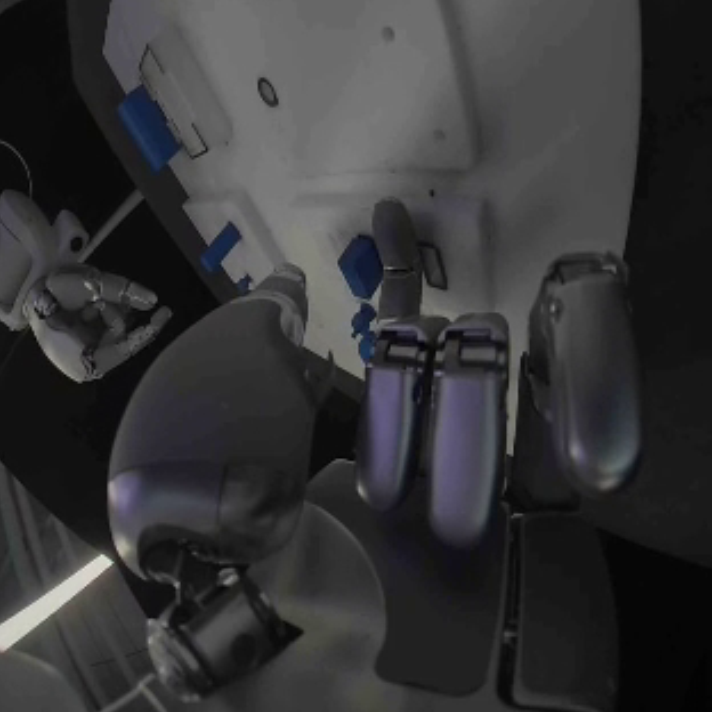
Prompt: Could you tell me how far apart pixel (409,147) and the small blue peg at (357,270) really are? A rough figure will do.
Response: 60 millimeters.

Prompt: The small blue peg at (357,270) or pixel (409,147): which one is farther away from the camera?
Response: The small blue peg at (357,270).

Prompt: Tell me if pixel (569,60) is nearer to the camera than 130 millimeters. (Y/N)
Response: Y.

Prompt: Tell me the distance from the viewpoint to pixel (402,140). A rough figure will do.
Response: 96 millimeters.

